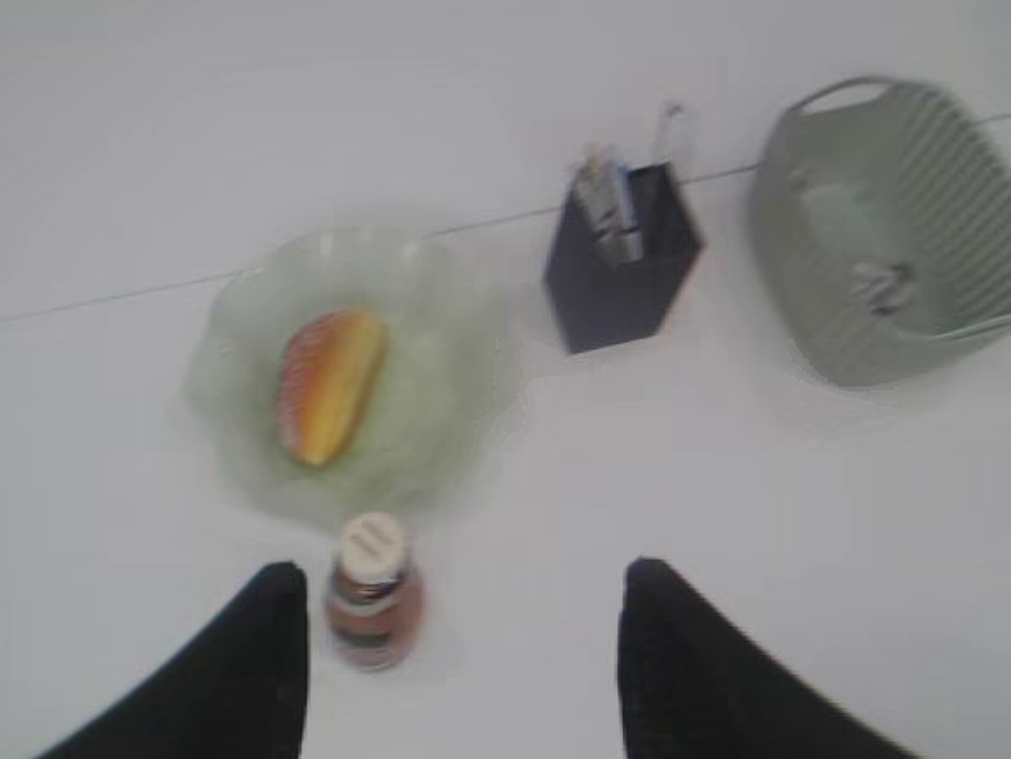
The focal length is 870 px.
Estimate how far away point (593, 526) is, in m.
0.582
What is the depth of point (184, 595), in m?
0.552
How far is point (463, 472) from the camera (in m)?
0.593
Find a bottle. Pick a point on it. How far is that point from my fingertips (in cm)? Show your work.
Where the fingertips would meet: pixel (463, 624), depth ≈ 12.0 cm
Bottle: pixel (373, 604), depth ≈ 43.3 cm
Ahead = object depth - fingertip depth = 43.3 - 12.0 = 31.3 cm
Right of the fingertips ≈ -3.9 cm
Down from the fingertips ≈ 7.2 cm
Distance = √(ahead² + right² + down²) = √(31.3² + (-3.9)² + 7.2²) = 32.4 cm
